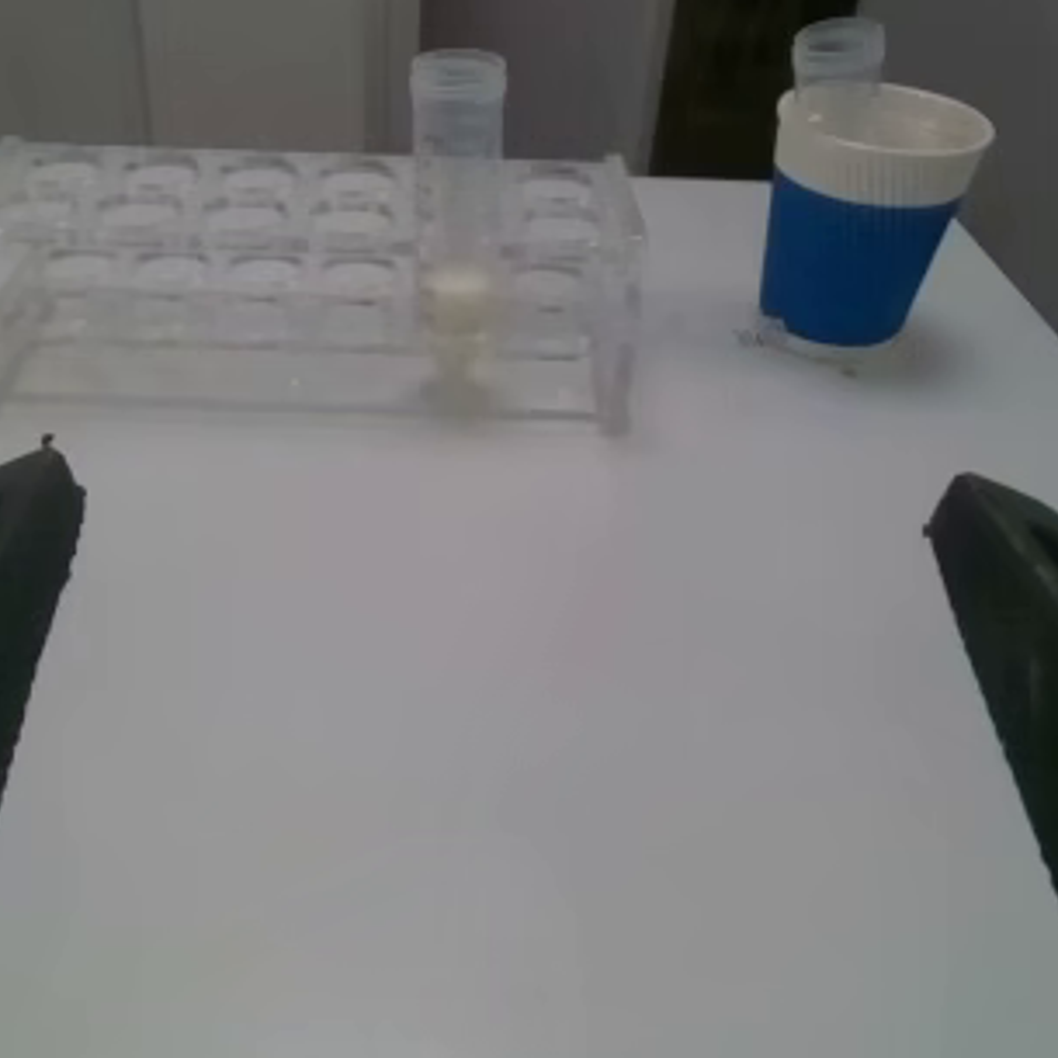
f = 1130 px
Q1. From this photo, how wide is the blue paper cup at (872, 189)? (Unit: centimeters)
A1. 6.2 centimeters

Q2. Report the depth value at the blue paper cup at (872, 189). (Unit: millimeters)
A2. 402 millimeters

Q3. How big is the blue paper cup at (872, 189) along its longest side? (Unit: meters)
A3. 0.101 meters

